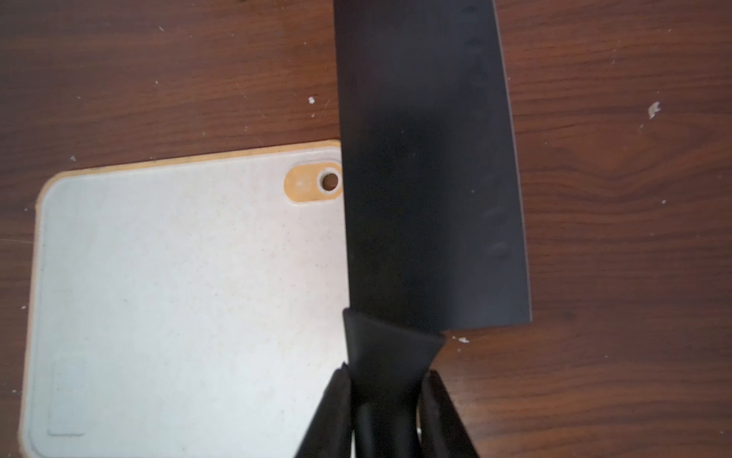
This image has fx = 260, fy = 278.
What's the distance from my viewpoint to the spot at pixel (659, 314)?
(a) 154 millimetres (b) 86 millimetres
(a)
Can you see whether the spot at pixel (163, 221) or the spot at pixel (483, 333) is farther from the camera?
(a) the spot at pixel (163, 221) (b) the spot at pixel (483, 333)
(a)
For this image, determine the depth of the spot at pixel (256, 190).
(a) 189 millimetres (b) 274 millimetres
(a)
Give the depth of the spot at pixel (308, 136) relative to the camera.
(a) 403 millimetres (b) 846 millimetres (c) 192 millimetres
(c)
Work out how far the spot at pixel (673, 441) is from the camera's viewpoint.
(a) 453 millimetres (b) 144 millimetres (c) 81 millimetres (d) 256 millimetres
(b)
